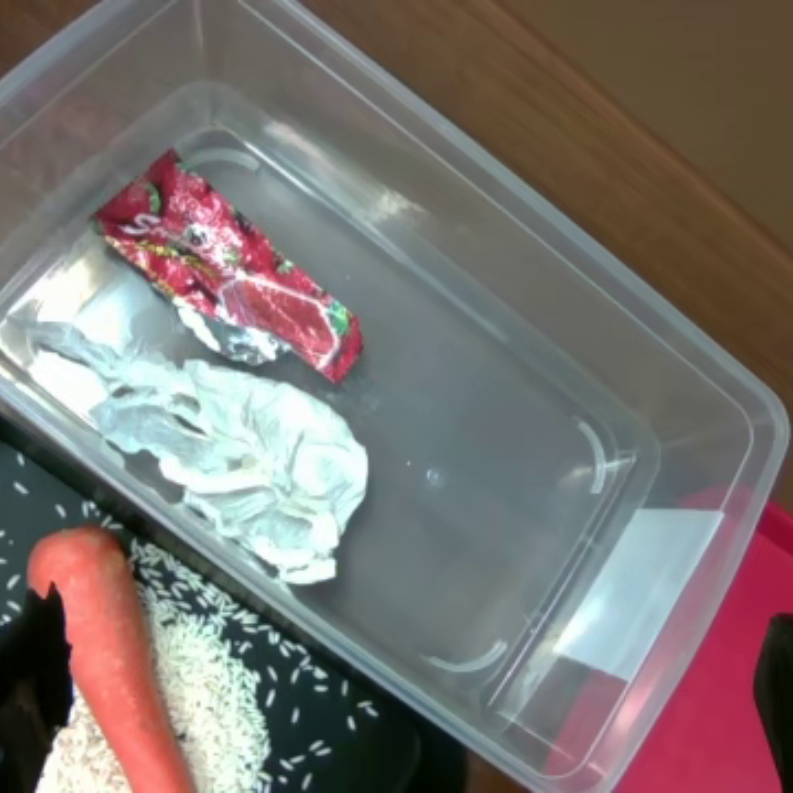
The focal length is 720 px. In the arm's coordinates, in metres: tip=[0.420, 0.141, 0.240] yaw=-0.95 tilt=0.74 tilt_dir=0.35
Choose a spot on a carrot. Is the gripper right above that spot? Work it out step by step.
Carrot: at (78, 562)
Where the gripper would land: (300, 606)
Gap right in the image ~ -0.083 m
Gap up in the image ~ 0.014 m
Image right, in the arm's axes = (cos(yaw), sin(yaw)) = (cos(-0.95), sin(-0.95)) = (0.582, -0.813)
Image up, in the arm's axes = (-sin(yaw), cos(yaw)) = (0.813, 0.582)
Move = gap right * image right + gap up * image up = -0.083 * (0.582, -0.813) + 0.014 * (0.813, 0.582) = (-0.037, 0.076) m
Target = tip + move = (0.420, 0.141) + (-0.037, 0.076) = (0.383, 0.217) m
Distance to move = sqrt((-0.037)**2 + 0.076**2) = 0.085 m
Lined up (within 0.02 m)? 0.085 >= 0.02, so no
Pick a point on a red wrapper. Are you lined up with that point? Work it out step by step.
Red wrapper: at (172, 223)
Where the gripper would land: (300, 606)
Gap right in the image ~ -0.063 m
Gap up in the image ~ 0.174 m
Image right, in the arm's axes = (cos(yaw), sin(yaw)) = (cos(-0.95), sin(-0.95)) = (0.582, -0.813)
Image up, in the arm's axes = (-sin(yaw), cos(yaw)) = (0.813, 0.582)
Move = gap right * image right + gap up * image up = -0.063 * (0.582, -0.813) + 0.174 * (0.813, 0.582) = (0.105, 0.152) m
Target = tip + move = (0.420, 0.141) + (0.105, 0.152) = (0.525, 0.293) m
Distance to move = sqrt(0.105**2 + 0.152**2) = 0.185 m
Lined up (within 0.02 m)? 0.185 >= 0.02, so no
